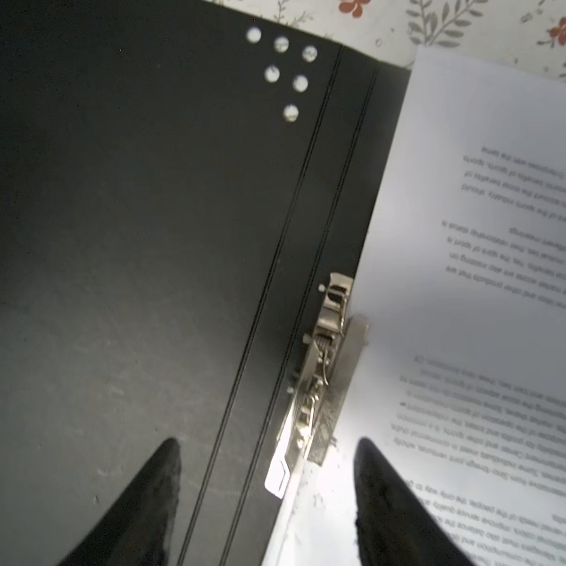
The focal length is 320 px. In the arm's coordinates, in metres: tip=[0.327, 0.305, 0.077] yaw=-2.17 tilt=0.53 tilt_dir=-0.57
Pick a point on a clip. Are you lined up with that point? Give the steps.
Clip: pixel (325, 343)
Spot straight below the gripper: (267, 393)
Error right in the picture ~ 0.027 m
Error up in the picture ~ 0.024 m
Picture right, in the arm's axes = (cos(yaw), sin(yaw)) = (cos(-2.17), sin(-2.17)) = (-0.564, -0.826)
Picture up, in the arm's axes = (-sin(yaw), cos(yaw)) = (0.826, -0.564)
Move = error right * picture right + error up * picture up = 0.027 * (-0.564, -0.826) + 0.024 * (0.826, -0.564) = (0.005, -0.036) m
Target = tip + move = (0.327, 0.305) + (0.005, -0.036) = (0.332, 0.269) m
Distance to move = sqrt(0.005**2 + (-0.036)**2) = 0.036 m
Lined up (within 0.02 m)? 0.036 >= 0.02, so no
